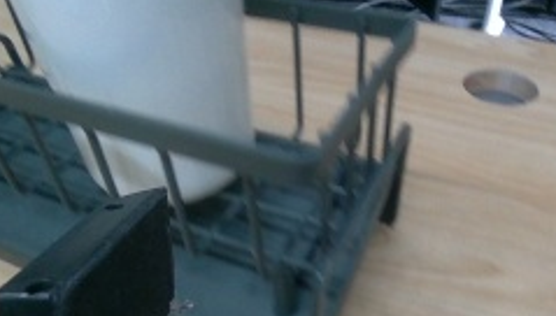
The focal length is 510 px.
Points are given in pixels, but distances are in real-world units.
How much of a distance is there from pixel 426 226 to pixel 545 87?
169 mm

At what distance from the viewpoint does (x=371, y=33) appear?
0.18 m

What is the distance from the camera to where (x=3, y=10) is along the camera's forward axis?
496 mm

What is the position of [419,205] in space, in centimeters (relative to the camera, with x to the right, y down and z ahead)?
(7.1, 2.4, 24.8)

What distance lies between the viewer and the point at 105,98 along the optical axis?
0.522 ft

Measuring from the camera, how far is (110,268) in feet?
0.24

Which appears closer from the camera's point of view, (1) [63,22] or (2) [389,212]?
(1) [63,22]

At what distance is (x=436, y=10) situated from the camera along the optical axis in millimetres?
1641

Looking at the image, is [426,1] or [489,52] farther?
[426,1]

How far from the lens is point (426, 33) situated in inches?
16.07

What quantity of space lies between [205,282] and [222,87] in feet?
0.25

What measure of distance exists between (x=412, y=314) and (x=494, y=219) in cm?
7.2

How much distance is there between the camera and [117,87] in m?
0.16

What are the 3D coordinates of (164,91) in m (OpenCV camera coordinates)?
(-0.034, -0.020, 0.158)

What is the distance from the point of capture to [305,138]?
302 mm

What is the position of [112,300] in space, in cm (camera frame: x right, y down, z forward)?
(-2.3, 2.0, 7.2)

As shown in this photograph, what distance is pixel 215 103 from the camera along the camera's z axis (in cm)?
16.9

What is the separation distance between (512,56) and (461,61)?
0.04 meters

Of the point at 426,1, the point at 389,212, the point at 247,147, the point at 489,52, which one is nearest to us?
the point at 247,147

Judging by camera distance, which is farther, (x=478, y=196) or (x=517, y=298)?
(x=478, y=196)

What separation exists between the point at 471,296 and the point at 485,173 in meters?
0.09

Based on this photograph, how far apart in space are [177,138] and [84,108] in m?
0.03

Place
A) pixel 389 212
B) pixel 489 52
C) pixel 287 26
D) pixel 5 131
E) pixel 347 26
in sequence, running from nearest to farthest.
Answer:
pixel 347 26, pixel 389 212, pixel 5 131, pixel 489 52, pixel 287 26
